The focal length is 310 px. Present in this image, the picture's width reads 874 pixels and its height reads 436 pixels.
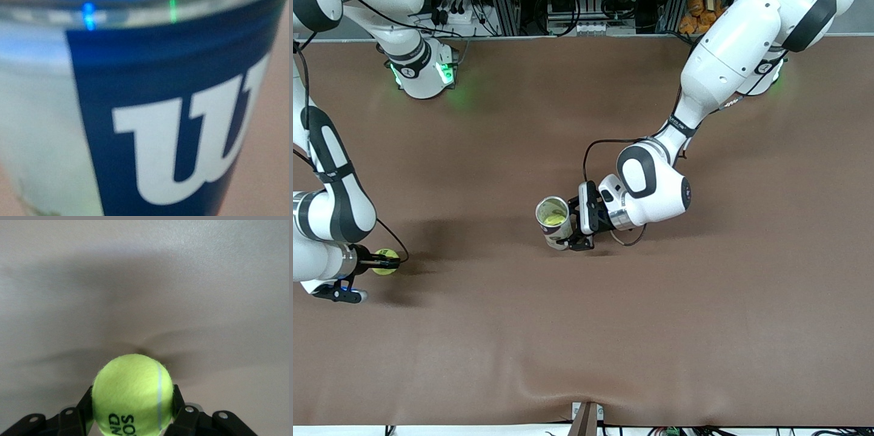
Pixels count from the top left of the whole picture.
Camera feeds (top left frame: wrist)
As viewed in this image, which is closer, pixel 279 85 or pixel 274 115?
pixel 274 115

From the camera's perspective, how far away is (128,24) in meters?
0.045

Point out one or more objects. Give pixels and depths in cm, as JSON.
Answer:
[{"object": "can", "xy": [133, 131], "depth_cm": 5.3}]

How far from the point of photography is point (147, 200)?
6.6 cm

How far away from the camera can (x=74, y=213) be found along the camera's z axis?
2.75 inches

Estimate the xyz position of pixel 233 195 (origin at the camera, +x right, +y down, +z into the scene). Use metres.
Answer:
(0.075, 0.073, 0.255)

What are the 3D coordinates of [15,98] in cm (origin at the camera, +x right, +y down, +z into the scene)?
(-2.1, -0.1, 5.2)

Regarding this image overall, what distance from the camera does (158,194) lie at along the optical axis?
66 mm

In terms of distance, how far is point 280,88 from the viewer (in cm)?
36.7

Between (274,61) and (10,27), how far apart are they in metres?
0.414

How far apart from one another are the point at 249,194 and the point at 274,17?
0.205m

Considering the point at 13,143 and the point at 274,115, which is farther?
the point at 274,115

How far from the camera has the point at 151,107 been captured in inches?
2.01

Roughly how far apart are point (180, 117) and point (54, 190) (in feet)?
0.104

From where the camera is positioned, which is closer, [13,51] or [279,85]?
[13,51]

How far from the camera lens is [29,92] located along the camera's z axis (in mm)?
50

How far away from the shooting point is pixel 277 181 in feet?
0.870

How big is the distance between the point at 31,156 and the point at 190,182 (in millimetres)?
33
